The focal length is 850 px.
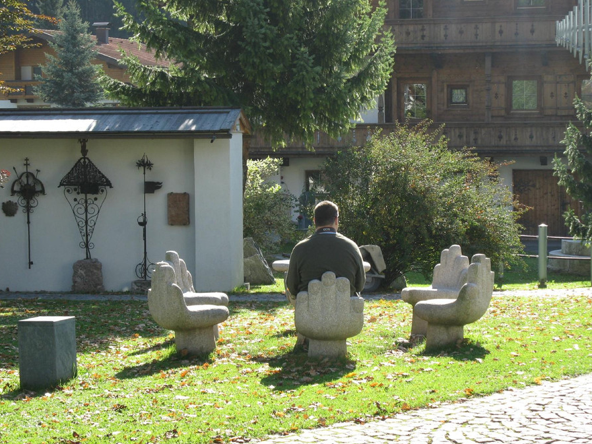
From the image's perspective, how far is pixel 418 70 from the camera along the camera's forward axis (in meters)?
35.1

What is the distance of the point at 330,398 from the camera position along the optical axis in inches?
285

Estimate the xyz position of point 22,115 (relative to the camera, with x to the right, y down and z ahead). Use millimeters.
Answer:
(-5408, -2103, 17002)

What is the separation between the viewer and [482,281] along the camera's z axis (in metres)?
9.37

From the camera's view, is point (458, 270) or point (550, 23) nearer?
point (458, 270)

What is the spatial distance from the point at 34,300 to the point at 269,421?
929 cm

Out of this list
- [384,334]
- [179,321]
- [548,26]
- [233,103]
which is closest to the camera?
[179,321]

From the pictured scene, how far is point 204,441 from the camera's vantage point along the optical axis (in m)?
6.03

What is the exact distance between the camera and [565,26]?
2958cm

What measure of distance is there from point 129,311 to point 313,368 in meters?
5.53

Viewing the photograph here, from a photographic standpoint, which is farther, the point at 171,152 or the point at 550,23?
the point at 550,23

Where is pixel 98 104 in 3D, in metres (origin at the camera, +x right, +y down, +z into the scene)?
(-9.63, -5.73, 41.88)

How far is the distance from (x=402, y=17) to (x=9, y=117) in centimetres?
2208

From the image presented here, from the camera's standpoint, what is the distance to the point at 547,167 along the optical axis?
3286 cm

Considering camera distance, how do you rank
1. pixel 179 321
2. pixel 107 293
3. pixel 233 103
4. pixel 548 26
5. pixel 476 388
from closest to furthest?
pixel 476 388
pixel 179 321
pixel 107 293
pixel 233 103
pixel 548 26

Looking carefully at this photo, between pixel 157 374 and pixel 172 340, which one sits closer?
pixel 157 374

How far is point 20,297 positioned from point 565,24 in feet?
71.0

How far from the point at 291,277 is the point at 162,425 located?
114 inches

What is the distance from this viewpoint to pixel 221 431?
6262mm

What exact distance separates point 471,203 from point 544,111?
19.1 metres

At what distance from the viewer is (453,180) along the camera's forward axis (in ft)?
56.8

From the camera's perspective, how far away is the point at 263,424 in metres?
6.44

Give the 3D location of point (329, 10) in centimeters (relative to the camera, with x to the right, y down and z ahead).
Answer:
(75, -472, 1910)
